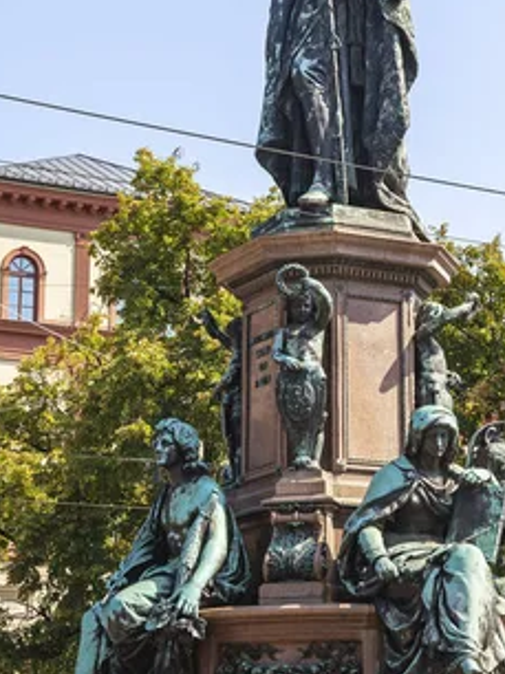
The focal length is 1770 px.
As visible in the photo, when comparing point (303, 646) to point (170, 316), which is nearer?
point (303, 646)

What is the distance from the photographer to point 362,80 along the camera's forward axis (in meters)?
15.2

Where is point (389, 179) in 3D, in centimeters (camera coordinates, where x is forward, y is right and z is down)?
(1489, 115, -133)

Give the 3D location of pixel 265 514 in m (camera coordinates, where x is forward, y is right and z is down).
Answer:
(13.35, 0.10, 1.34)

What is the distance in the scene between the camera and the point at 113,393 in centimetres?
2748

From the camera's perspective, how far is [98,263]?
30.7m

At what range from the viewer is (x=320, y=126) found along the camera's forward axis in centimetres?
1478

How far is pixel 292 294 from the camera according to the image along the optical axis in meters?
13.6

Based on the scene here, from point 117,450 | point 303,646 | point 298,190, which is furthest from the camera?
point 117,450

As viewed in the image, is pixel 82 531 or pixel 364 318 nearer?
pixel 364 318

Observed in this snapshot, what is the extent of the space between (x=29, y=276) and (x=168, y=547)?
34199mm

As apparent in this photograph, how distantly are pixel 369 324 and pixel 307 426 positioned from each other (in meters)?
1.09

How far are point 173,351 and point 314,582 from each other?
15415 millimetres

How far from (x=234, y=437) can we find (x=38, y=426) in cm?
1516

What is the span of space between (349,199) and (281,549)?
330 centimetres

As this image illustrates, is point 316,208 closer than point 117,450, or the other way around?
point 316,208

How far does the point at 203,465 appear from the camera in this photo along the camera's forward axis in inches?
525

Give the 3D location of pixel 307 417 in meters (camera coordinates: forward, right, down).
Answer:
(13.36, 0.42, 0.61)

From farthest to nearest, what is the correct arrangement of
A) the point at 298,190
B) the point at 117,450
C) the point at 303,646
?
the point at 117,450 → the point at 298,190 → the point at 303,646

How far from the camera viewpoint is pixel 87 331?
3129 centimetres

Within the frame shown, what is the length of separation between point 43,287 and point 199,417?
2067cm

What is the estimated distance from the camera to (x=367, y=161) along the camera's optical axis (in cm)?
1497

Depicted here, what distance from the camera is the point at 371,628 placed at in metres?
12.3
